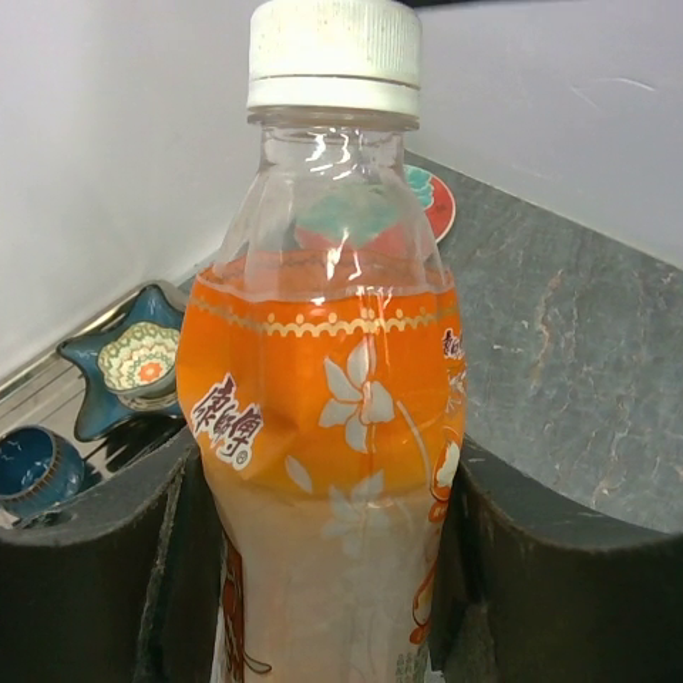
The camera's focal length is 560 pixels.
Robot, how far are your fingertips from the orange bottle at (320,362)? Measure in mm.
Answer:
70 millimetres
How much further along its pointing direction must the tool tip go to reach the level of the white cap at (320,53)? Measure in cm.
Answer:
0.7 centimetres
